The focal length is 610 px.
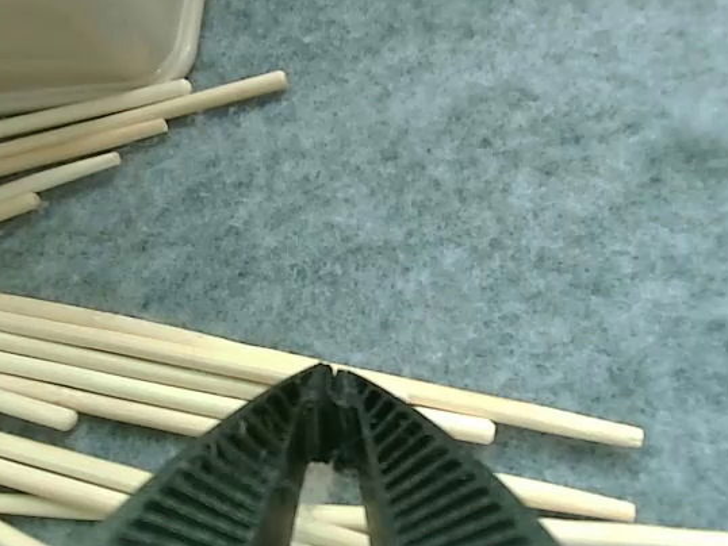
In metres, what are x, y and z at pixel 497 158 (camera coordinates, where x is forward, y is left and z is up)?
(0.169, -0.037, 0.032)

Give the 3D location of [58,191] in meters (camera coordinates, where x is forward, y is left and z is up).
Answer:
(0.197, 0.098, 0.026)

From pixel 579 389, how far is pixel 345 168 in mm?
88

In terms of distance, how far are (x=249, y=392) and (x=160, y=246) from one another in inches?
2.21

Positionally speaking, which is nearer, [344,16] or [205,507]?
[205,507]

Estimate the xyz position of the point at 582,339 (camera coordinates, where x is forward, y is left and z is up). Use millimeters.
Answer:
(148, -53, -16)

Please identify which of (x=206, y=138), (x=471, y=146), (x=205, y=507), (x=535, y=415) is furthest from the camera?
(x=206, y=138)

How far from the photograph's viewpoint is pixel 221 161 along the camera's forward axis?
0.19 m

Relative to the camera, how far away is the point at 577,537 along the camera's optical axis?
12.9 centimetres

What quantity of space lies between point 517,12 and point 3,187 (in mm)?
169

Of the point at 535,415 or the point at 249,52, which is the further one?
the point at 249,52

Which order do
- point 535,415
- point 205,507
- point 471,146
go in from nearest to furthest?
point 205,507 < point 535,415 < point 471,146

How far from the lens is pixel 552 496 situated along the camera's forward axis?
0.439 ft

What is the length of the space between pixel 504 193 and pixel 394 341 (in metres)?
0.05

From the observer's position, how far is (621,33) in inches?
6.91

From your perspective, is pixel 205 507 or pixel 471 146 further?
pixel 471 146

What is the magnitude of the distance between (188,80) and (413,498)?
0.17 metres

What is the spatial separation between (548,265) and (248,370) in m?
0.08

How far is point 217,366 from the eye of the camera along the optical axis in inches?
6.18

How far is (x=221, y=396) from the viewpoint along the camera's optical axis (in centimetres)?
15.6

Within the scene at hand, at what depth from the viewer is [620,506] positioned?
13.1 cm

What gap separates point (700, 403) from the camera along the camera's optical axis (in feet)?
0.45

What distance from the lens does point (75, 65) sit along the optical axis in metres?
0.19
